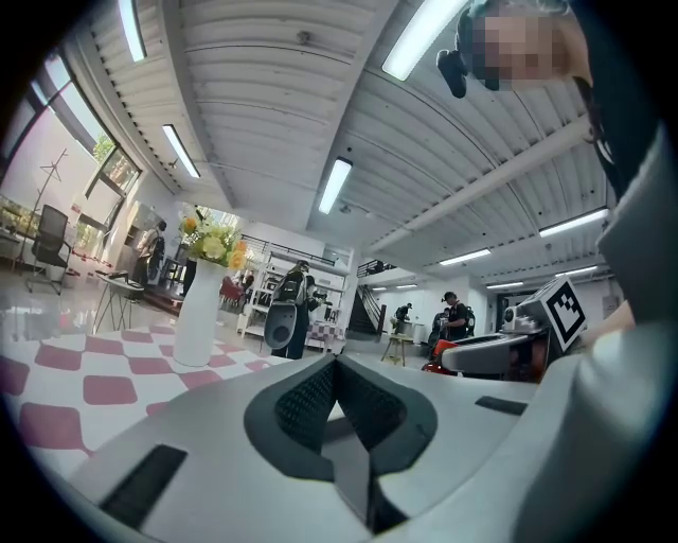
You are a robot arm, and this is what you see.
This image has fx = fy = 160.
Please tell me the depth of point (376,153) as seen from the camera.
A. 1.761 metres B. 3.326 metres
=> A
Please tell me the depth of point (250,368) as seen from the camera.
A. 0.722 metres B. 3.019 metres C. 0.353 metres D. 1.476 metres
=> C
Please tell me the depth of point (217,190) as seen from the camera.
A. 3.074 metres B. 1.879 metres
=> A
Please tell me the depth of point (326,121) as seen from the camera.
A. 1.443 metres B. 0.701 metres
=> A
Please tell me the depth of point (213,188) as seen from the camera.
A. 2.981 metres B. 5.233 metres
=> A
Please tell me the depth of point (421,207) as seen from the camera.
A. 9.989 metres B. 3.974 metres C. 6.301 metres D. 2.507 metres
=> D
